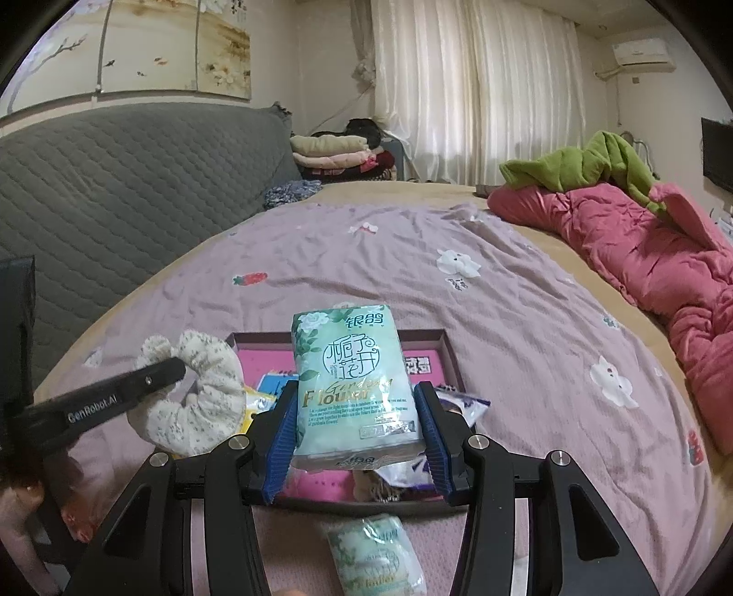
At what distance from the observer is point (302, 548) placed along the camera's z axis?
164mm

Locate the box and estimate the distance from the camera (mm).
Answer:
(451, 355), 312 mm

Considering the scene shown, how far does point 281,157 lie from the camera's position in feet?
4.600

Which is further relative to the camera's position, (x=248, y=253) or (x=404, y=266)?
(x=248, y=253)

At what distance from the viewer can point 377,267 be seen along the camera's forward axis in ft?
1.834

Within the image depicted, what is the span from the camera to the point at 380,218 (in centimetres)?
81.9

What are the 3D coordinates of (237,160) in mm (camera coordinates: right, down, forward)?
(-544, -672, 1022)

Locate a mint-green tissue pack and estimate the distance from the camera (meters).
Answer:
(353, 381), 0.107 meters

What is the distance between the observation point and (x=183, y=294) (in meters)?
0.515

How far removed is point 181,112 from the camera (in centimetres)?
66.5

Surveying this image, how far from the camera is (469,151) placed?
2202 millimetres

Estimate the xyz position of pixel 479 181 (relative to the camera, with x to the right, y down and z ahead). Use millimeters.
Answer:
(1122, -1262, 2310)

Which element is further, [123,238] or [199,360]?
[123,238]

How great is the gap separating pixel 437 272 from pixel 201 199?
0.847 m

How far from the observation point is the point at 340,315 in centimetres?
13.3

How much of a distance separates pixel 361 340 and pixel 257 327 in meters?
0.348

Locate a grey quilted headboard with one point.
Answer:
[115, 184]

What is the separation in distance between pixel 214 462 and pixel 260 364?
311mm

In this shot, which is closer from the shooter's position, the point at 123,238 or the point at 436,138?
the point at 123,238

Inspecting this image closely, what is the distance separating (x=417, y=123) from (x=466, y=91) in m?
0.604

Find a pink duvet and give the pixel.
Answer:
(642,248)

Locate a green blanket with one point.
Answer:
(591, 168)
